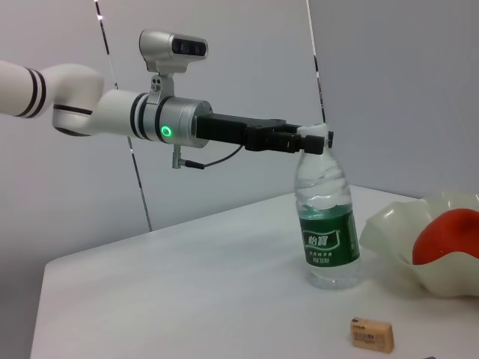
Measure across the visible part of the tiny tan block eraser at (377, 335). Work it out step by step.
Physical size ≈ 3.3 cm
Edges: (351, 331), (393, 338)
Apparent size = sqrt((393 - 351)^2 + (338 - 331)^2) = 43 px
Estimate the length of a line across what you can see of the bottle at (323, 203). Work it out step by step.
Physical size ≈ 17.7 cm
Edges: (312, 126), (336, 288)
Apparent size = sqrt((336 - 312)^2 + (288 - 126)^2) = 164 px
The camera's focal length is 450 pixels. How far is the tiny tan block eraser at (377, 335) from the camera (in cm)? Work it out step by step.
Depth = focal length * physical size / apparent size = 450 * 3.3 / 43 = 34.5 cm
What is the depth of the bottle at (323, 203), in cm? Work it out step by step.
Depth = focal length * physical size / apparent size = 450 * 17.7 / 164 = 48.6 cm
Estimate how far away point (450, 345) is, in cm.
36.4
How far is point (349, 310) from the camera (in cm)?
44.7
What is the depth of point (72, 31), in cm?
78.8
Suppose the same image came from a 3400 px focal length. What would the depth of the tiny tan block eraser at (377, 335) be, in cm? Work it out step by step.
Depth = focal length * physical size / apparent size = 3400 * 3.3 / 43 = 260.9 cm
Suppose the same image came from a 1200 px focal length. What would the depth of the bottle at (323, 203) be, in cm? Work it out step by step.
Depth = focal length * physical size / apparent size = 1200 * 17.7 / 164 = 129.5 cm
